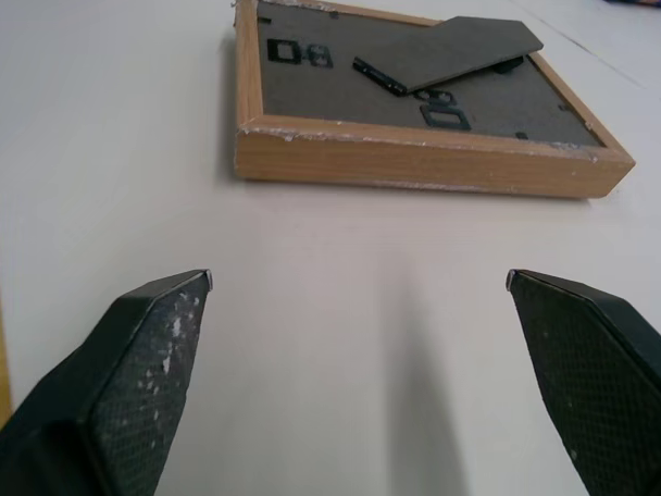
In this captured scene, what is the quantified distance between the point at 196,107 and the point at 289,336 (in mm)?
117

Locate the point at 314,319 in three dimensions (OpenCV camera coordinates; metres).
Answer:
(-0.005, 0.021, 0.128)

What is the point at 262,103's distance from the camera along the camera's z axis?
0.502ft

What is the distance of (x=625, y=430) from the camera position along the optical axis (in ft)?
0.20

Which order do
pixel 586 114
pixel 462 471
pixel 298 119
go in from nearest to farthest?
pixel 462 471 → pixel 298 119 → pixel 586 114

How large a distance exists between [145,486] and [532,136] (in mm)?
185

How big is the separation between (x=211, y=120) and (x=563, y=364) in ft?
0.53

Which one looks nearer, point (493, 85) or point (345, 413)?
point (345, 413)

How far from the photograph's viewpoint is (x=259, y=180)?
0.533 feet

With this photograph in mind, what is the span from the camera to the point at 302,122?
0.490 feet

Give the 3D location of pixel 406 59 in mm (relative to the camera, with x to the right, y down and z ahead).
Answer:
(35, -88, 198)

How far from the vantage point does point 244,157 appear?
0.487 feet

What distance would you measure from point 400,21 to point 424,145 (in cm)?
12.0

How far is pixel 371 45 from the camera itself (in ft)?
0.69

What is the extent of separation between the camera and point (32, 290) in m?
0.12

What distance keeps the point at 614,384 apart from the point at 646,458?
0.034ft

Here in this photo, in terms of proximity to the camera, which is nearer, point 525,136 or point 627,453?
point 627,453

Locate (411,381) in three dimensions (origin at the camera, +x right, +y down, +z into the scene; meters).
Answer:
(0.023, 0.038, 0.121)

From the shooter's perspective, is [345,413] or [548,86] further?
[548,86]

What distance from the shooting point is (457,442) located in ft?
0.37

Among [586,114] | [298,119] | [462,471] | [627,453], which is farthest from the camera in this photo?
[586,114]

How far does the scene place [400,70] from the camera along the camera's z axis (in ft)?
0.62

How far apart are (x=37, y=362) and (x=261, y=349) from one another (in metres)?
0.06
